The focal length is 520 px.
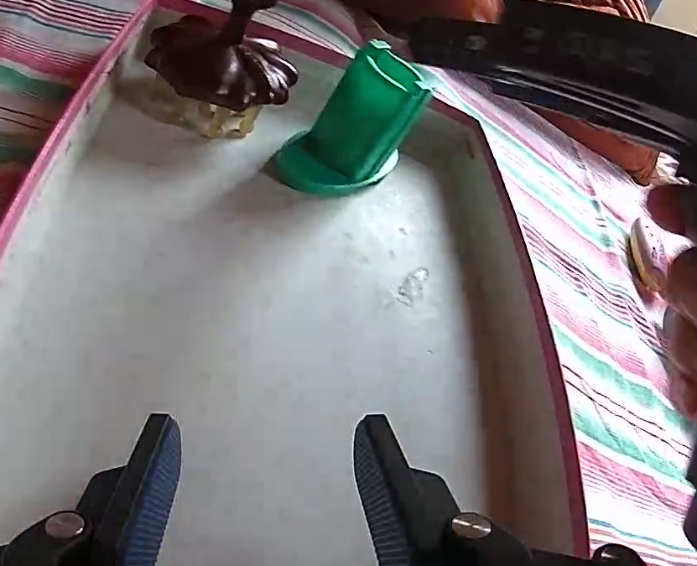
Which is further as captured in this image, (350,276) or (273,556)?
(350,276)

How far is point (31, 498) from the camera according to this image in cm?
10.3

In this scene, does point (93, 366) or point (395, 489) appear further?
point (93, 366)

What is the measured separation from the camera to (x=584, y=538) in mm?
146

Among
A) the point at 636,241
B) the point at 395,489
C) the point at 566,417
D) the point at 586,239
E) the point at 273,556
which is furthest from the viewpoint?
the point at 636,241

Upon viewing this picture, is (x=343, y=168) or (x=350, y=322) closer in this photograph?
(x=350, y=322)

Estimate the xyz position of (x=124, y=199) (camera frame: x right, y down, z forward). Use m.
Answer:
(-0.078, -0.030, 0.169)

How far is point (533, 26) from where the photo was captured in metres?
0.112

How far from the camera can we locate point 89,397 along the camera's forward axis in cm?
12.6

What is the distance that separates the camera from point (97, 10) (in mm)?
233

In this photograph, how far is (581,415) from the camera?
236 mm

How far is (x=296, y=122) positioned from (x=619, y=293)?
25.8cm

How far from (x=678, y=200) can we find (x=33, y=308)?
189 millimetres

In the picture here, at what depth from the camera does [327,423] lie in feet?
0.524

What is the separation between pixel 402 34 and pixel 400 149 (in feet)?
0.577

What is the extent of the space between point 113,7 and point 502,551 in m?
0.302

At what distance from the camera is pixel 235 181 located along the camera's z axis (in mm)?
199

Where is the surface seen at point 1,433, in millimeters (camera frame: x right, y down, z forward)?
(-88, 40, 107)

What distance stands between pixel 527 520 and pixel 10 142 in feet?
0.795

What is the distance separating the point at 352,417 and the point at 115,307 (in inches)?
3.29

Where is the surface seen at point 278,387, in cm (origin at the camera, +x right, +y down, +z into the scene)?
(-2.2, 3.3, 15.8)

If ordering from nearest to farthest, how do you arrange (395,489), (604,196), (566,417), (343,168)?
(395,489)
(566,417)
(343,168)
(604,196)

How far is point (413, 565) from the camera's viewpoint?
2.84 inches
